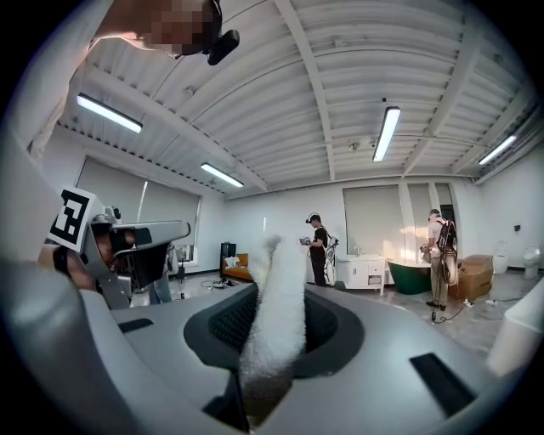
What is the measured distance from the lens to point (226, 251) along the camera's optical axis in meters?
4.064

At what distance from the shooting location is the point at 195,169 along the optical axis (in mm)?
3113

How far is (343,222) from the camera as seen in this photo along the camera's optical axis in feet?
10.305

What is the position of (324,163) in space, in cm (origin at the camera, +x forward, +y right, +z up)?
(286.2, 120.5, 132.7)

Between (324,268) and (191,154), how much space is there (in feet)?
12.151

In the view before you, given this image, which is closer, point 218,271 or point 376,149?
point 376,149

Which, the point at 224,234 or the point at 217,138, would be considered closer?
the point at 217,138

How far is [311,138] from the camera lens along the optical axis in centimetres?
210.2

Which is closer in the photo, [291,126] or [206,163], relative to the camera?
[291,126]

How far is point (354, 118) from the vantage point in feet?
4.983

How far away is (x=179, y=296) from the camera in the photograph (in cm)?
205.3

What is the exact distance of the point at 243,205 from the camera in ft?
14.986

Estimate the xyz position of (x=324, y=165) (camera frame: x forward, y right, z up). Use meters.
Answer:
(2.917, 1.224, 1.307)

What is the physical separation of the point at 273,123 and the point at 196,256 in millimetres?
4273

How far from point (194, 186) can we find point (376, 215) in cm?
548.6

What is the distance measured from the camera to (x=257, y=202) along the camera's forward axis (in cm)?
433.2

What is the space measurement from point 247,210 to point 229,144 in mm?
2503

